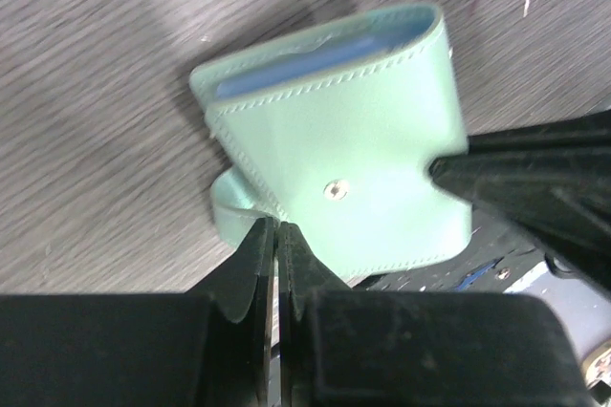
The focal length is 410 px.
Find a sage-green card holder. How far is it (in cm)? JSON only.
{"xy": [330, 103], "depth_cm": 12.4}
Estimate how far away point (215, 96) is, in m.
0.132
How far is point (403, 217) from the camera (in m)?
0.157
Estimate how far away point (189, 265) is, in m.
0.173
